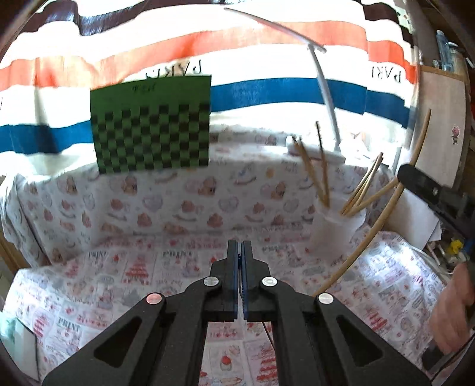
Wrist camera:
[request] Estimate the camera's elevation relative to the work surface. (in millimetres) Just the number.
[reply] 233
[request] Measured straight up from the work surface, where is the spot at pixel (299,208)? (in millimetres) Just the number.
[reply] 39
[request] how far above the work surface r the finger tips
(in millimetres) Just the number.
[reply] 139
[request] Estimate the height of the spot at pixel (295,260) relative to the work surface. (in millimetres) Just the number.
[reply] 0
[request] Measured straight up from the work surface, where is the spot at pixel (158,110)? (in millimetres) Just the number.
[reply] 227
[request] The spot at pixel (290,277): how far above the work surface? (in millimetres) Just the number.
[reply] 0
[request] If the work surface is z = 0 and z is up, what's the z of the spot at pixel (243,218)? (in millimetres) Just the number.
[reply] 29
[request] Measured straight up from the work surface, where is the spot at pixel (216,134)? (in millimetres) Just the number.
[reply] 167
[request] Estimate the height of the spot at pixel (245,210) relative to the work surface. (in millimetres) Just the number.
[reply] 46
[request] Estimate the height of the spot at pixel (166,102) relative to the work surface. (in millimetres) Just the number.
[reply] 236
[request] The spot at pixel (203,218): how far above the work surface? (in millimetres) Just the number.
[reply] 36
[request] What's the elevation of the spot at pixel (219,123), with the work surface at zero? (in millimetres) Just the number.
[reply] 191
